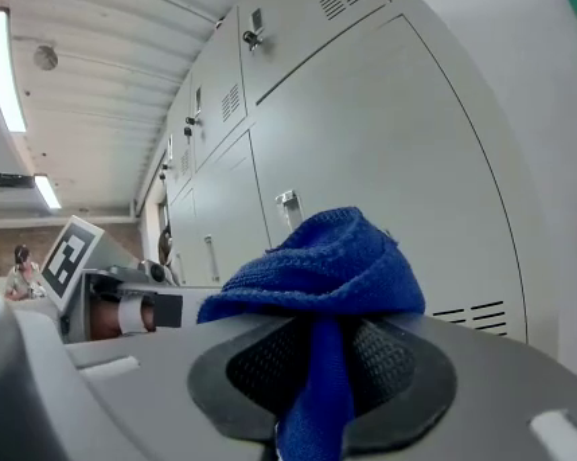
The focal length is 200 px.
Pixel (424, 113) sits 14.1 centimeters from the camera.
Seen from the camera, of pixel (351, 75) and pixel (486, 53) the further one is pixel (351, 75).
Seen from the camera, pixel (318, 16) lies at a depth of 20.4 centimeters.
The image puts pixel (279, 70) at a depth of 27.1 centimeters.
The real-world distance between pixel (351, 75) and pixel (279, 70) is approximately 14.7 centimeters.
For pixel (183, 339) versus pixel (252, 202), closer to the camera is pixel (183, 339).
